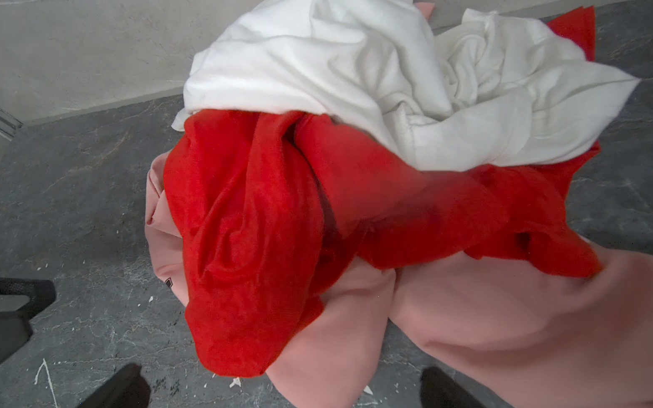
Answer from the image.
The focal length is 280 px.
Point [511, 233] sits 0.21 meters from the camera.
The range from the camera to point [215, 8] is 0.35 meters.
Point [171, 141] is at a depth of 0.38 meters.
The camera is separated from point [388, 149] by 0.18 meters.
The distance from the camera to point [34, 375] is 0.27 meters.
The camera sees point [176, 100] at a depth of 0.41 meters.
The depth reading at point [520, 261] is 0.21 meters.
